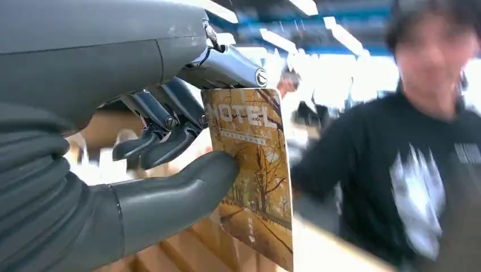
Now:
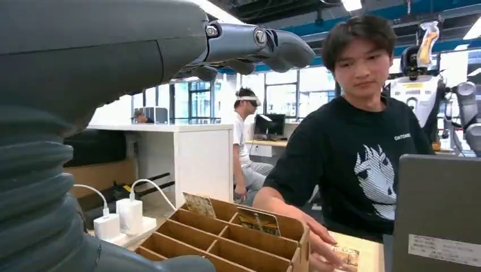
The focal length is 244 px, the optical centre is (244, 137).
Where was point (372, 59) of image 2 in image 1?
[452, 41]
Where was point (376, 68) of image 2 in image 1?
[455, 54]
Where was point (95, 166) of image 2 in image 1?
[107, 113]
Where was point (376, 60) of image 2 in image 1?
[456, 42]
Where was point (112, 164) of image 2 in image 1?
[124, 114]
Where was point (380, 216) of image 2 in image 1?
[407, 245]
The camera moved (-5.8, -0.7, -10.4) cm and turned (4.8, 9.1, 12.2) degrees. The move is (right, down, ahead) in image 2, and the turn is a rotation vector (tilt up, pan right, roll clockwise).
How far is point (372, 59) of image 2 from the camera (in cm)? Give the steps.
Match in image 1: (452, 41)
Lens distortion: small
With the camera's turn undone = (452, 41) rotated by (-4.8, -9.1, -12.2) degrees = (369, 40)
Parallax in y = 40 - 59 = -19 px
Pixels from centre = 40 - 137 = -97 px
Depth = (focal length · move down - pixels from centre · move ahead) / parallax = (244 · (-0.7) - (-97) · (-10.4)) / (-19) = (-170.8 - 1008.8) / (-19) = -1179.6 / (-19) = 62.1 cm
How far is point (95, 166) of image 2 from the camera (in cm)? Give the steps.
Match in image 1: (107, 113)
Lens distortion: small
With the camera's turn undone = (107, 113) rotated by (-4.8, -9.1, -12.2) degrees = (51, 169)
Parallax in x = 51 - 95 = -44 px
Pixels from centre = 51 - 244 = -193 px
Depth = (focal length · move right - pixels from centre · move ahead) / parallax = (244 · (-5.8) - (-193) · (-10.4)) / (-44) = (-1415.2 - 2007.2) / (-44) = -3422.4 / (-44) = 77.8 cm
